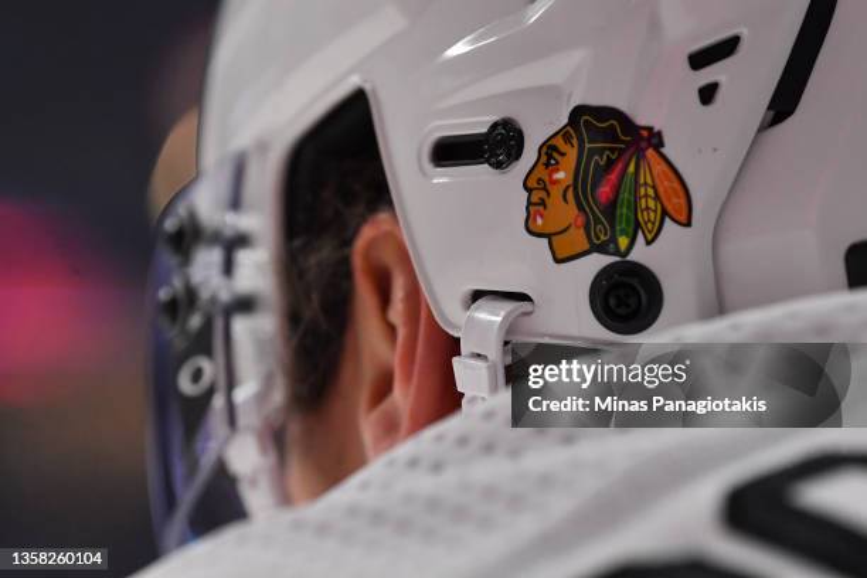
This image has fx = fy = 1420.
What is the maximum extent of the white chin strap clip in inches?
1.4 inches
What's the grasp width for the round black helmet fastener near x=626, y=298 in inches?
0.9 inches
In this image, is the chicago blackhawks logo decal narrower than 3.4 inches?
yes
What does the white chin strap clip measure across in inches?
0.6 inches
